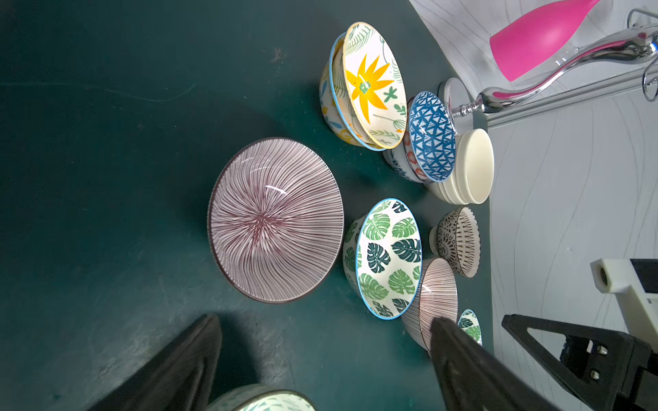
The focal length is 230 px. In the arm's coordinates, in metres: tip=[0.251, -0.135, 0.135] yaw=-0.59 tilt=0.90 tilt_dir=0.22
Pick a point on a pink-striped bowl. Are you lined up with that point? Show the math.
Pink-striped bowl: pixel (275, 209)
Where the gripper would land if lowered vertically: (254, 295)
Offset right in the picture ~ 0.036 m
Offset up in the picture ~ 0.057 m
Picture right, in the arm's axes = (cos(yaw), sin(yaw)) = (cos(-0.59), sin(-0.59)) = (0.831, -0.556)
Picture up, in the arm's axes = (-sin(yaw), cos(yaw)) = (0.556, 0.831)
Move = offset right * picture right + offset up * picture up = 0.036 * (0.831, -0.556) + 0.057 * (0.556, 0.831) = (0.062, 0.027) m
Target = tip + move = (0.251, -0.135) + (0.062, 0.027) = (0.313, -0.108) m
Distance to move = sqrt(0.062**2 + 0.027**2) = 0.068 m
Lined up (within 0.02 m)? 0.068 >= 0.02, so no
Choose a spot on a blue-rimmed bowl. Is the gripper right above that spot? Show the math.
Blue-rimmed bowl: pixel (382, 251)
Where the gripper would land if lowered vertically: (254, 295)
Offset right in the picture ~ 0.194 m
Offset up in the picture ~ 0.013 m
Picture right, in the arm's axes = (cos(yaw), sin(yaw)) = (cos(-0.59), sin(-0.59)) = (0.831, -0.556)
Picture up, in the arm's axes = (-sin(yaw), cos(yaw)) = (0.556, 0.831)
Move = offset right * picture right + offset up * picture up = 0.194 * (0.831, -0.556) + 0.013 * (0.556, 0.831) = (0.168, -0.097) m
Target = tip + move = (0.251, -0.135) + (0.168, -0.097) = (0.419, -0.232) m
Distance to move = sqrt(0.168**2 + (-0.097)**2) = 0.194 m
Lined up (within 0.02 m)? 0.194 >= 0.02, so no
